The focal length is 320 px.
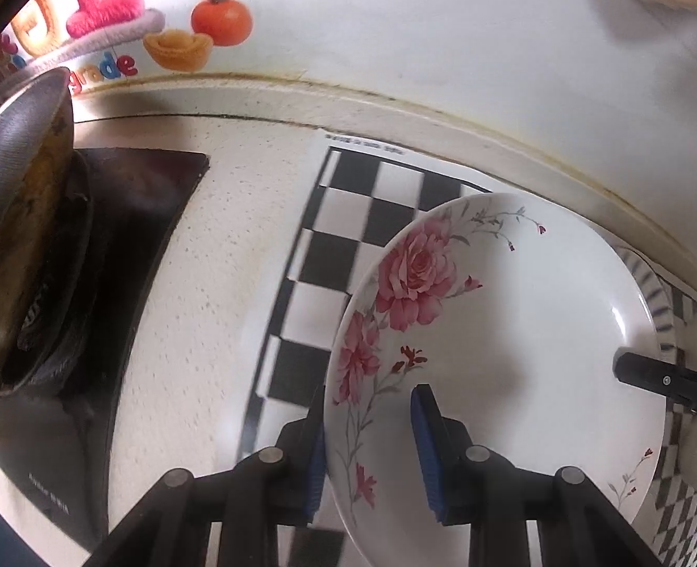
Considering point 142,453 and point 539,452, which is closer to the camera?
point 539,452

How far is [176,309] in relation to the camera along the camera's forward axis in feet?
0.827

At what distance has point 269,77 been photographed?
0.301 metres

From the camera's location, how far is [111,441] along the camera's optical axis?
0.675 feet

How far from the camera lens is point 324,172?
11.83 inches

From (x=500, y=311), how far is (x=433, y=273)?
1.89 inches

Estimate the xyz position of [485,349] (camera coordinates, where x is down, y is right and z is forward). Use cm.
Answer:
(3.3, 7.0, 15.0)

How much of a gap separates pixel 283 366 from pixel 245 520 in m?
0.194

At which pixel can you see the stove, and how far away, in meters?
[149,200], 0.283 meters

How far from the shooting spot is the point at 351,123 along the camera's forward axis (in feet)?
1.043

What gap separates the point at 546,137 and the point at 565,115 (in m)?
0.041

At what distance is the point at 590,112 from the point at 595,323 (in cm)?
23.0

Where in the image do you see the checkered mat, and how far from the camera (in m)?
[348, 247], 0.276 m

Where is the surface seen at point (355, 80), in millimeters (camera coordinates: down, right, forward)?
(-215, 4, 290)

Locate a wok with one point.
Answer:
[9,247]

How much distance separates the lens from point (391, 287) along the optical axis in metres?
0.124

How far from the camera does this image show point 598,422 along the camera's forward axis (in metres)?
0.134

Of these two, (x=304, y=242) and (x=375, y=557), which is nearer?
(x=375, y=557)

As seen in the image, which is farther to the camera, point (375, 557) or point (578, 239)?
point (578, 239)

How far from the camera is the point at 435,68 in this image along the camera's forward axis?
253 millimetres
